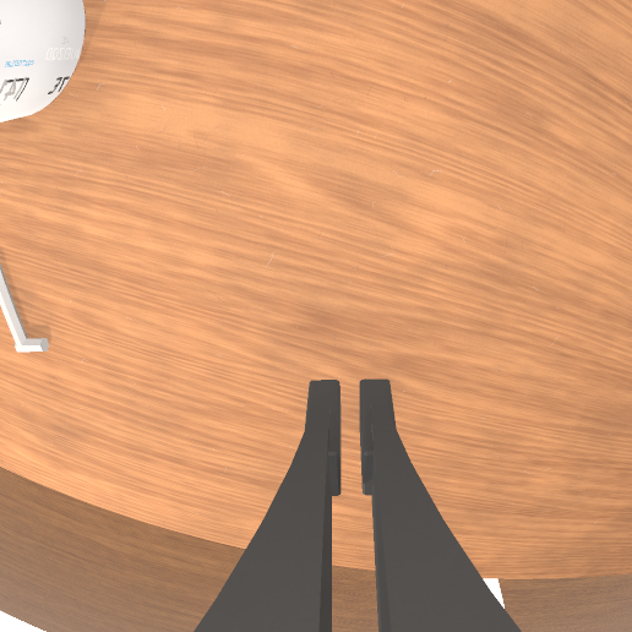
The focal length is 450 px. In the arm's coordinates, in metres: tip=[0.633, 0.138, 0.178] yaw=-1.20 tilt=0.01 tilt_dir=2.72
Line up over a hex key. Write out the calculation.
Hex key: at (14, 314)
Going straight down, the gripper lands at: (349, 236)
Offset right in the image ~ -0.192 m
Offset up in the image ~ -0.033 m
Image right, in the arm's axes = (cos(yaw), sin(yaw)) = (cos(-1.20), sin(-1.20)) = (0.362, -0.932)
Image up, in the arm's axes = (-sin(yaw), cos(yaw)) = (0.932, 0.362)
Move = offset right * image right + offset up * image up = -0.192 * (0.362, -0.932) + (-0.033) * (0.932, 0.362) = (-0.100, 0.167) m
New position = tip + move = (0.633, 0.138) + (-0.100, 0.167) = (0.533, 0.305) m
Distance to move = sqrt((-0.100)**2 + 0.167**2) = 0.195 m
Already lined up (within 0.02 m)? 0.195 >= 0.02, so no
